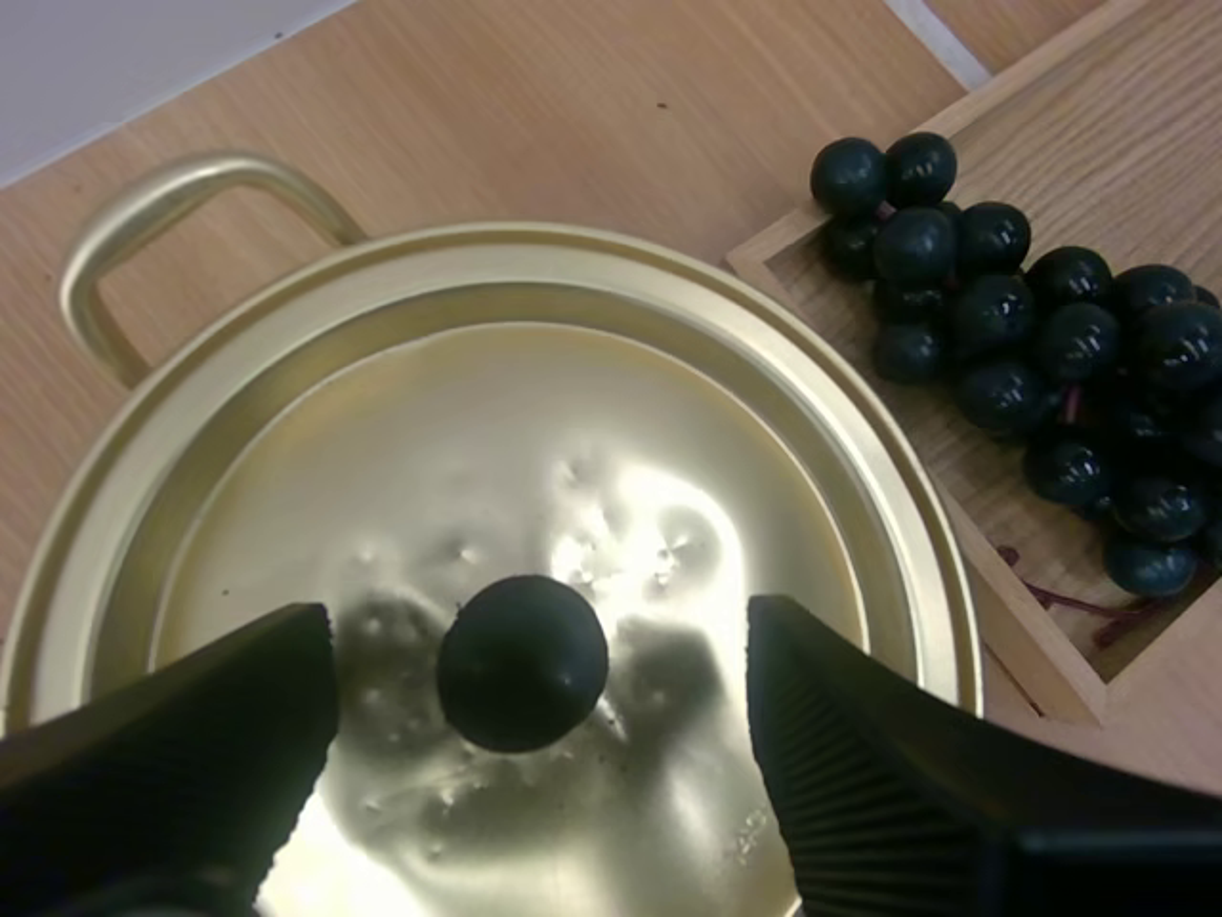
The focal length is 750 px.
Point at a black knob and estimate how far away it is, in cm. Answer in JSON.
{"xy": [520, 661], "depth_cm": 10.6}
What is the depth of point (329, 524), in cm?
13.7
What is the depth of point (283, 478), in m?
0.140
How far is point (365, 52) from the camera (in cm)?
23.9
